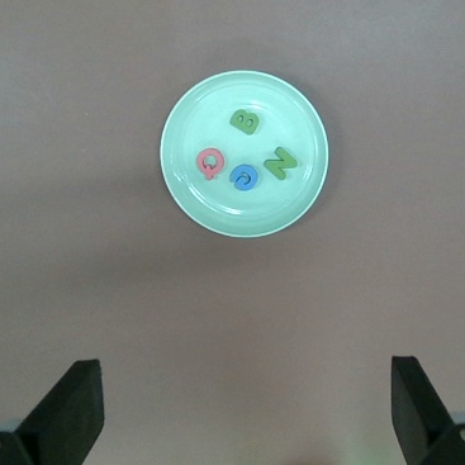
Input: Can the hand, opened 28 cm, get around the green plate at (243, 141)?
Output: Yes
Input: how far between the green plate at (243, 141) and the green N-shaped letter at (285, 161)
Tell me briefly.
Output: Close to 5.6 cm.
